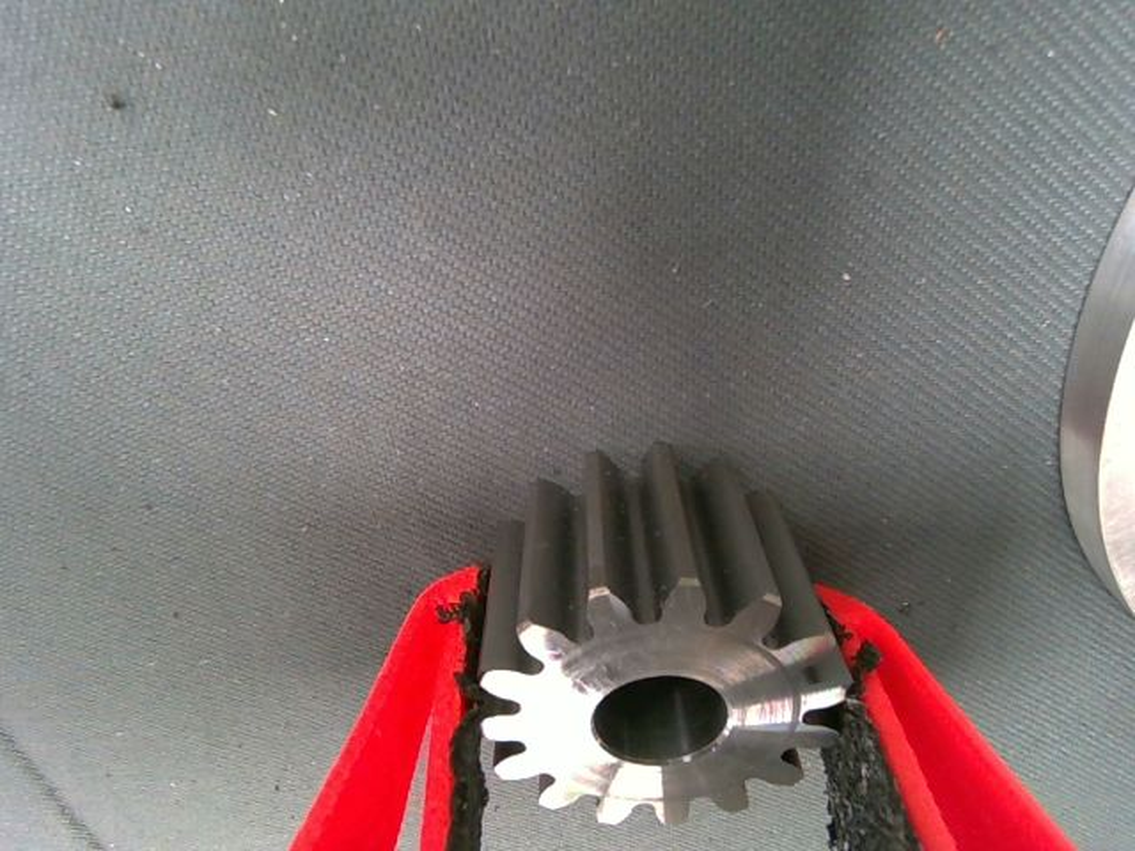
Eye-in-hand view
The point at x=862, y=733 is 2.8 centimeters above the table.
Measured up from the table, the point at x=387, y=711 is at 2.8 centimeters.
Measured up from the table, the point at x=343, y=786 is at 3.8 centimeters.
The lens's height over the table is 7.3 centimeters.
